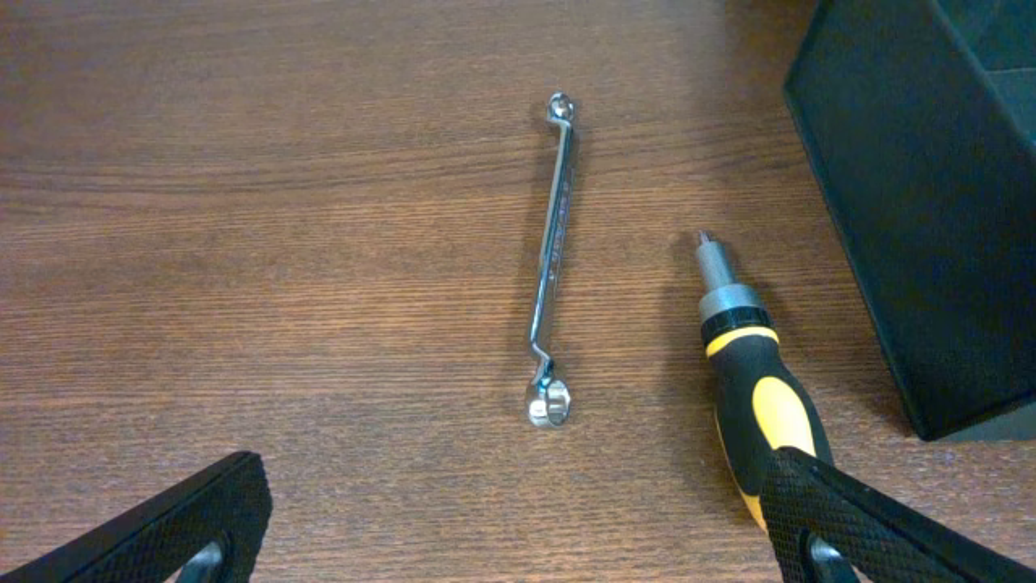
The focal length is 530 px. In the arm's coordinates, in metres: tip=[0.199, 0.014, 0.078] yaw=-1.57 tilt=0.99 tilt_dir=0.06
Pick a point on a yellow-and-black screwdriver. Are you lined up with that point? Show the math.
Yellow-and-black screwdriver: pixel (768, 420)
Where the gripper would land if lowered straight down: (538, 534)
Error right in the picture ≈ 0.071 m
Error up in the picture ≈ 0.029 m
Picture right, in the arm's axes = (cos(yaw), sin(yaw)) = (cos(-1.57), sin(-1.57)) = (0.001, -1.000)
Picture up, in the arm's axes = (-sin(yaw), cos(yaw)) = (1.000, 0.001)
Move = error right · picture right + error up · picture up = 0.071 · (0.001, -1.000) + 0.029 · (1.000, 0.001) = (0.029, -0.071) m
Target = tip + move = (0.199, 0.014) + (0.029, -0.071) = (0.228, -0.057) m
Length of the move = √(0.029² + (-0.071)²) = 0.077 m
Lined up (within 0.02 m)? 0.077 ≥ 0.02, so no
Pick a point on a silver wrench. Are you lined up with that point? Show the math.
Silver wrench: pixel (547, 399)
Where the gripper would land if lowered straight down: (538, 534)
Error right in the picture ≈ 0.004 m
Error up in the picture ≈ 0.046 m
Picture right, in the arm's axes = (cos(yaw), sin(yaw)) = (cos(-1.57), sin(-1.57)) = (0.001, -1.000)
Picture up, in the arm's axes = (-sin(yaw), cos(yaw)) = (1.000, 0.001)
Move = error right · picture right + error up · picture up = 0.004 · (0.001, -1.000) + 0.046 · (1.000, 0.001) = (0.046, -0.004) m
Target = tip + move = (0.199, 0.014) + (0.046, -0.004) = (0.245, 0.010) m
Length of the move = √(0.046² + (-0.004)²) = 0.046 m
Lined up (within 0.02 m)? 0.046 ≥ 0.02, so no
